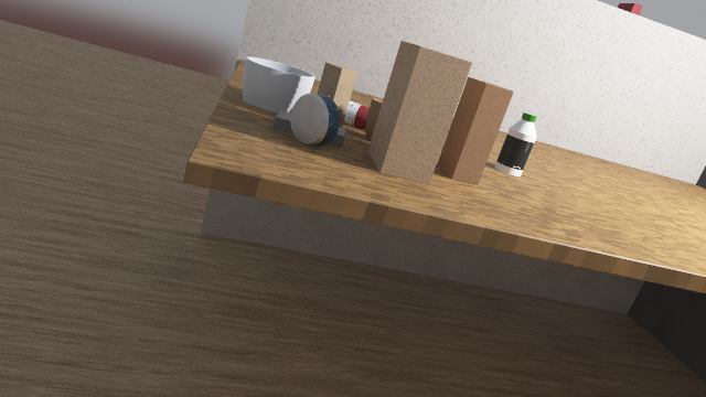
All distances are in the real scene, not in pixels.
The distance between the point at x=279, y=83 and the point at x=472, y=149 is 391 mm.
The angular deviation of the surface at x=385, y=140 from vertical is 1 deg.
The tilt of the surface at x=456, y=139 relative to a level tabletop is 90 deg.
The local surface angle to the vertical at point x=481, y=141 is 0 deg.
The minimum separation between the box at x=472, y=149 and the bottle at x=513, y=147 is 181 mm.
